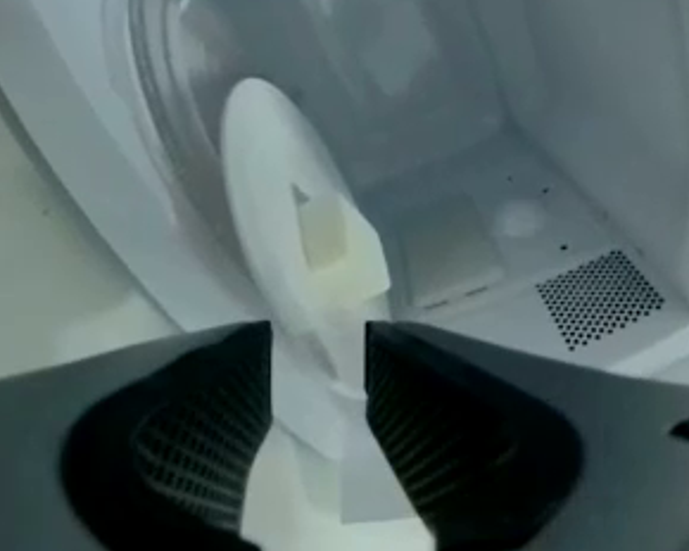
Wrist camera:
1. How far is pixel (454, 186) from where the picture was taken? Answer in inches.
roughly 11 in
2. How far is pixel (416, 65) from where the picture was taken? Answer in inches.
roughly 10 in
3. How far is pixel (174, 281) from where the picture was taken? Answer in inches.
roughly 4 in
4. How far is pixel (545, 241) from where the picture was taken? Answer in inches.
roughly 8 in
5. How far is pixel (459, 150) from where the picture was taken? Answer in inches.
roughly 12 in
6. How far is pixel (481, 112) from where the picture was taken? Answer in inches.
roughly 12 in
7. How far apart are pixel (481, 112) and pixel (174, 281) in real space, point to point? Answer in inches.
roughly 12 in
